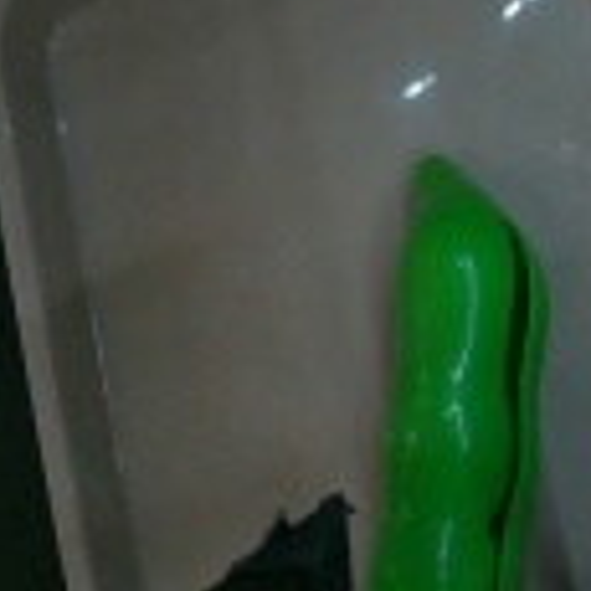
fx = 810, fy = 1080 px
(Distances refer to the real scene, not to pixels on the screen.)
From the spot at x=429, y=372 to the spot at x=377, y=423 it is 3.1 cm.
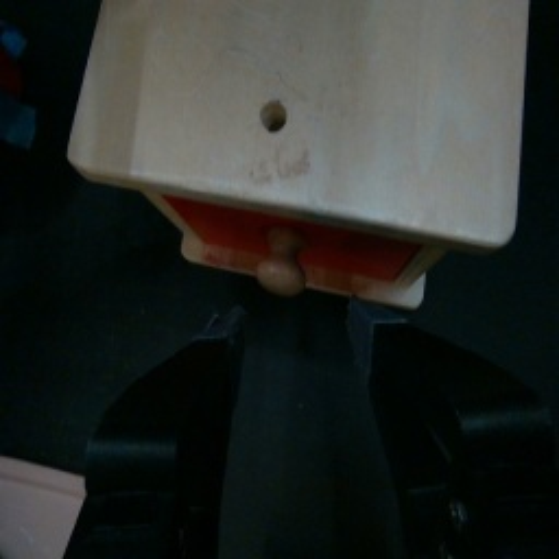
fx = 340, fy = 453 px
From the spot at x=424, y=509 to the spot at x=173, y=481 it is 7.3 cm.
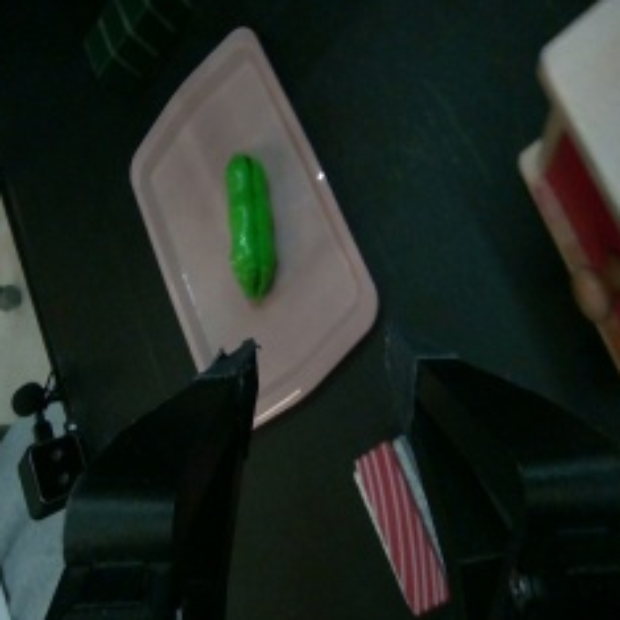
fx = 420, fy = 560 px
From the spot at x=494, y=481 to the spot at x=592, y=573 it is 1.8 cm.
